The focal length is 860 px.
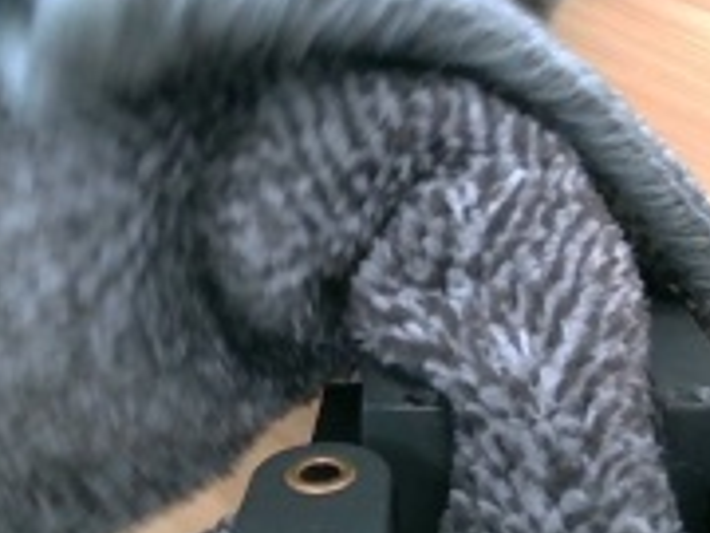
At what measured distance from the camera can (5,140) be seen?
0.333ft

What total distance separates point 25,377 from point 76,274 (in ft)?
0.05

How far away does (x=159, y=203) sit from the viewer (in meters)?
0.10

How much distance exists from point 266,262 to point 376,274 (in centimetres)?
1.5

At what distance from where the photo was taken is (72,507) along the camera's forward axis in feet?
0.38

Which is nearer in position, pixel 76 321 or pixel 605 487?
pixel 605 487

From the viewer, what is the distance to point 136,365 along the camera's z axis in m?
0.11

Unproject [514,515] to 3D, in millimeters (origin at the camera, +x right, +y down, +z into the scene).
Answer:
(14, 21, 72)

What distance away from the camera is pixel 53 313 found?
10.4 cm

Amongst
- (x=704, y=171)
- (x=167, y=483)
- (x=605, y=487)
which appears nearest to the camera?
(x=605, y=487)

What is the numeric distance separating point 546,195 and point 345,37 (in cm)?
2.7

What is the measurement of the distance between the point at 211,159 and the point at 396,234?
2.4cm

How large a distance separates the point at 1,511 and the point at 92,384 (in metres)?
0.02

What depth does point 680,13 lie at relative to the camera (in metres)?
0.21

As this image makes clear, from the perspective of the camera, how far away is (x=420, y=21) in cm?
8.8

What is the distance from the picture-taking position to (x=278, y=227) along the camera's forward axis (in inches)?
3.69

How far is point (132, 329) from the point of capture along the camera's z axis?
10.7 cm

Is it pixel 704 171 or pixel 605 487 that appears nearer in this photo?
pixel 605 487

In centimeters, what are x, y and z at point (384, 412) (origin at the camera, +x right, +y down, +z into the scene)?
(0.3, 1.3, 7.8)

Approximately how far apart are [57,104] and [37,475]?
0.05 m

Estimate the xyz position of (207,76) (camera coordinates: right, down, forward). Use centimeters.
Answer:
(-1.6, -2.0, 9.5)

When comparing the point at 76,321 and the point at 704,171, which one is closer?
the point at 76,321

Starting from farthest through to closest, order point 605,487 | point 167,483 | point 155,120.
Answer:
point 167,483 > point 155,120 > point 605,487
